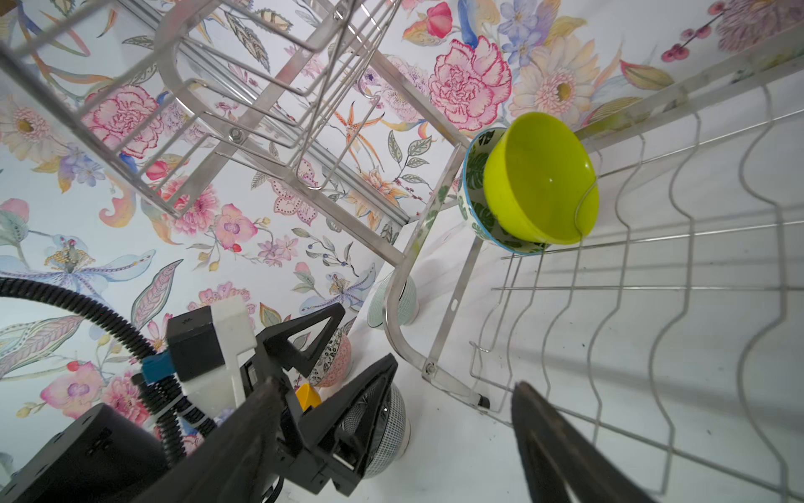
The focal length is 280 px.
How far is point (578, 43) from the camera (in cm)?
33.4
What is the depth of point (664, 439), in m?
0.18
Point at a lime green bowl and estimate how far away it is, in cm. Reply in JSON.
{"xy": [540, 173], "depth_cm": 28.0}
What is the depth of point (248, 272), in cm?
70.8
